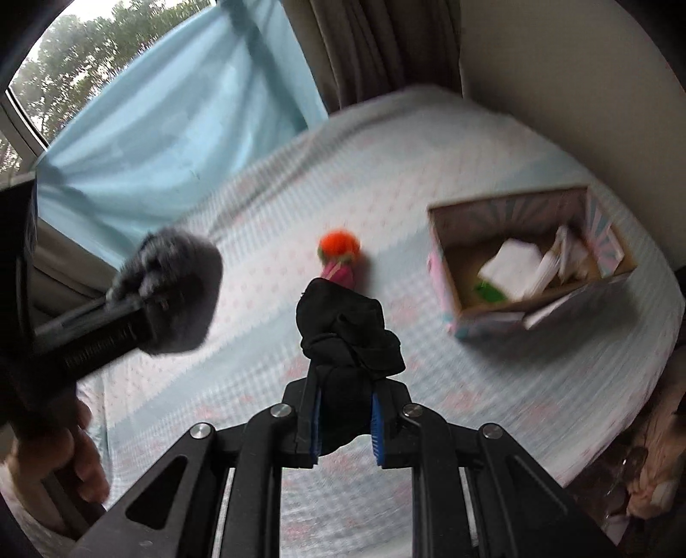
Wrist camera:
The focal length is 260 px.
Would the orange pompom go between two walls 2.8 centimeters apart? Write 1 for yes and 0 for no.
0
For my depth test, please say which of the light blue cloth located at 225,89 and the orange pompom is the farther object.
light blue cloth
